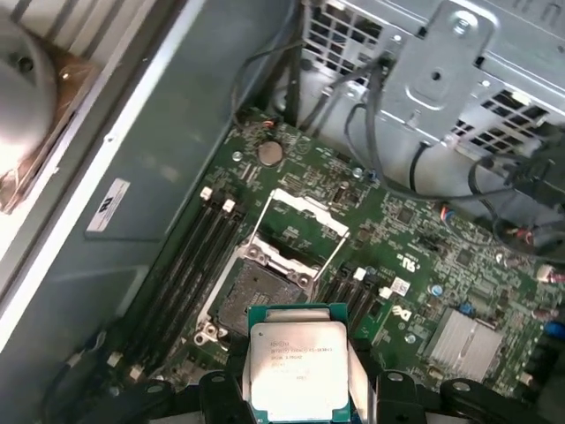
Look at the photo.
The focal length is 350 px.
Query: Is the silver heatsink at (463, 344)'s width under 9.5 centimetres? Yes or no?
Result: Yes.
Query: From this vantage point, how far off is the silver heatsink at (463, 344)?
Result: Estimated at 269 millimetres.
